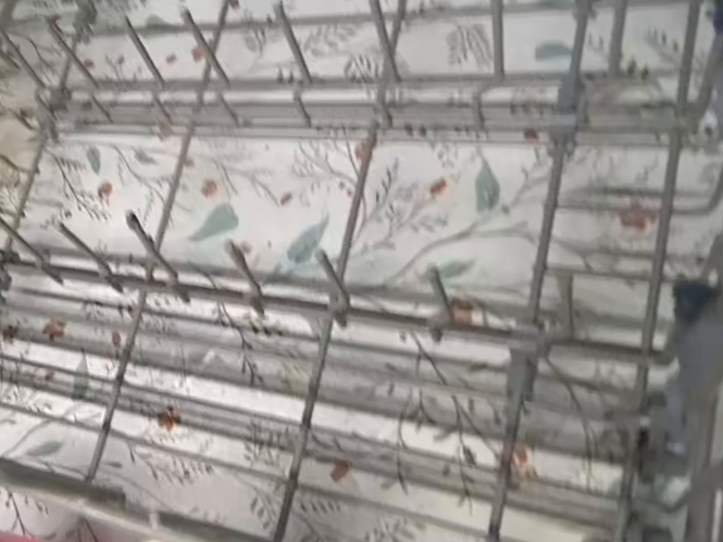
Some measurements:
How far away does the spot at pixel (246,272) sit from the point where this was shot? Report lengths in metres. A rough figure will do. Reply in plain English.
I'd say 0.40 m.
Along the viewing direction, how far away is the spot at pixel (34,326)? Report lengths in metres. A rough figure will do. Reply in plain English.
The spot at pixel (34,326) sits about 0.44 m away.
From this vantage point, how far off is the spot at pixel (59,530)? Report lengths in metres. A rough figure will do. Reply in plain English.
About 0.38 m from the camera.
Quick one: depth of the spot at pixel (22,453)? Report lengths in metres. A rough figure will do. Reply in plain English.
0.41 m or so.
